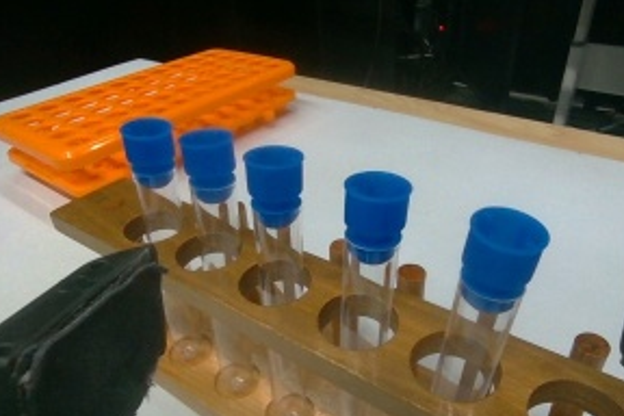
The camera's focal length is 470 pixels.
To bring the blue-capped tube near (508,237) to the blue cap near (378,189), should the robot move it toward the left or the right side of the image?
left
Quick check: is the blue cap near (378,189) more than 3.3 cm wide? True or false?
false
